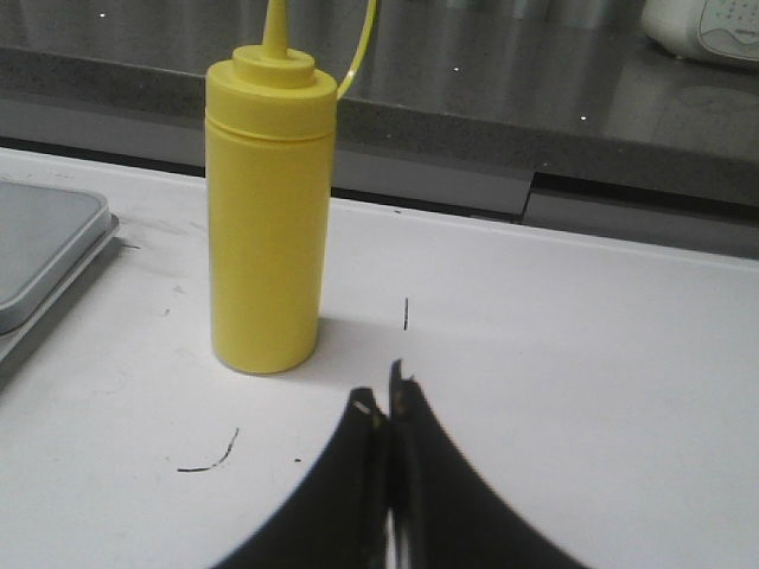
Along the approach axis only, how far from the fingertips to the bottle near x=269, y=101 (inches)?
Close to 6.4 in.
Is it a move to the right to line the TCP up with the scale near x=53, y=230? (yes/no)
No.
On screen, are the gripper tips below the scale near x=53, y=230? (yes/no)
Yes.
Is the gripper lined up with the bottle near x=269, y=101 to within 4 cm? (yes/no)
No.
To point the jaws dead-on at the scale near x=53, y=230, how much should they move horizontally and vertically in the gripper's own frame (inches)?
The gripper should go 8.1 in left and 1.4 in down.
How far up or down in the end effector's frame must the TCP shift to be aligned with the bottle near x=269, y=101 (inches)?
The gripper should go 2.0 in up.
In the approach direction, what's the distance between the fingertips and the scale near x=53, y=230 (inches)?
Estimated 10.0 in.
